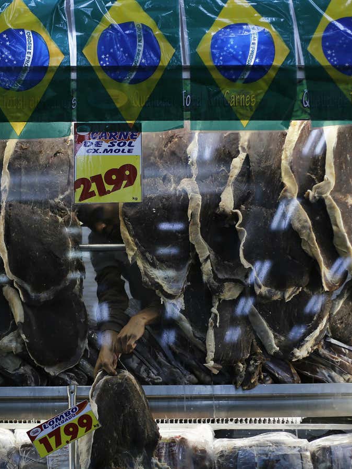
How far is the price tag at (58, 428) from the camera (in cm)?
241.0
